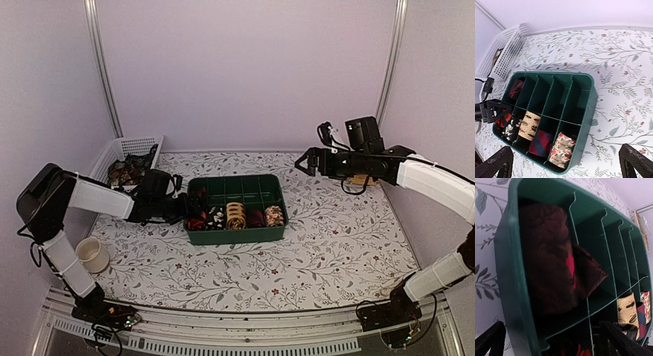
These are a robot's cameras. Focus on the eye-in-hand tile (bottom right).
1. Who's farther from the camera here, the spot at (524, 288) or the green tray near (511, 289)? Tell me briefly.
Probably the green tray near (511, 289).
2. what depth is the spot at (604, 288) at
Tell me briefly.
That's 154 mm.
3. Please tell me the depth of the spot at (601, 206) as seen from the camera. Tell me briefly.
The camera is 132 mm from the spot at (601, 206).
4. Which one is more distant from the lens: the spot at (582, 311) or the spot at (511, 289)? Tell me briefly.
I think the spot at (582, 311).
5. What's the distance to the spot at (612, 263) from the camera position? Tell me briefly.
I'd say 197 mm.
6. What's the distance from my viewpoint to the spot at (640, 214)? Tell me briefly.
Roughly 677 mm.
